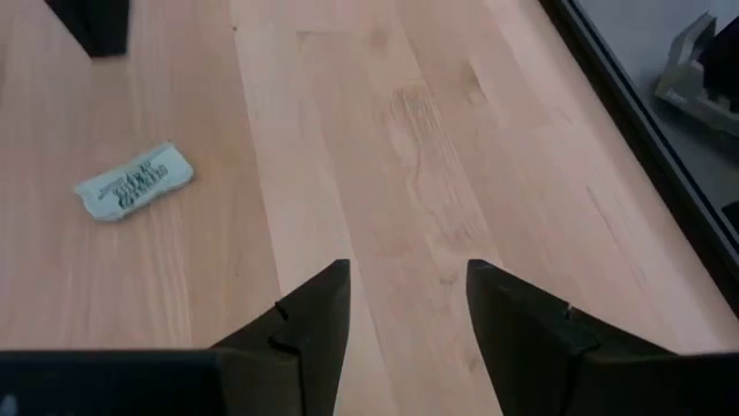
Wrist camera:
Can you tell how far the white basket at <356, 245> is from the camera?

White basket not visible.

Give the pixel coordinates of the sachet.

<134, 183>

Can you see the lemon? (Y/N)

N.

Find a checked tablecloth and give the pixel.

Not found.

